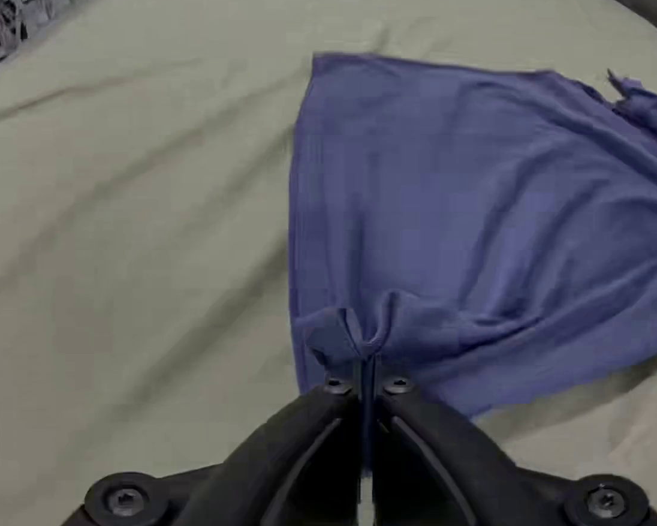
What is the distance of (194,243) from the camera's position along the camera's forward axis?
0.218 metres

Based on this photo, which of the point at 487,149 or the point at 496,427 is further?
the point at 487,149

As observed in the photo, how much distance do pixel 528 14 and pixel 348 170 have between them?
0.577 metres

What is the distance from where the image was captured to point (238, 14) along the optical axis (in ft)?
1.400

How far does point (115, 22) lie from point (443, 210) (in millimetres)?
731

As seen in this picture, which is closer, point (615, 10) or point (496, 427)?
point (496, 427)

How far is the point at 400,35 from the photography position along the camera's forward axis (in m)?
0.367

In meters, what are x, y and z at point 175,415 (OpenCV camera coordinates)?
(-0.083, 0.084, 0.164)

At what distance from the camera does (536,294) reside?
189 mm

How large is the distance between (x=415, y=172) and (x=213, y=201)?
5.75 inches

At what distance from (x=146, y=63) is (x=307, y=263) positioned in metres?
0.379

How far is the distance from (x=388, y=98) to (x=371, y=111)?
0.078ft

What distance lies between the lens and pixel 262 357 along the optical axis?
181 millimetres

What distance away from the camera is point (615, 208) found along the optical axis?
0.647ft

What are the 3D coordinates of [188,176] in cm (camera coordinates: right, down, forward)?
(-11.1, -6.4, 24.9)

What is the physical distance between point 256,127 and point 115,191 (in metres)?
0.133

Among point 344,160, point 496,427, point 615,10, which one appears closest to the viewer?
point 496,427

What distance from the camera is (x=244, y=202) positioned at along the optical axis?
0.766 ft

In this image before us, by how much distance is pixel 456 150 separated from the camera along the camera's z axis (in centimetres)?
23.6

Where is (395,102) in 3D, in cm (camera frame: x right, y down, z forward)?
(5.6, -13.6, 26.4)

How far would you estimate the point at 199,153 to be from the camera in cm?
26.1

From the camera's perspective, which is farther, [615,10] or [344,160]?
[615,10]

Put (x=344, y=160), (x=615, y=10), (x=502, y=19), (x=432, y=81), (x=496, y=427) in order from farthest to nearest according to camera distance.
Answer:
(x=615, y=10)
(x=502, y=19)
(x=432, y=81)
(x=344, y=160)
(x=496, y=427)
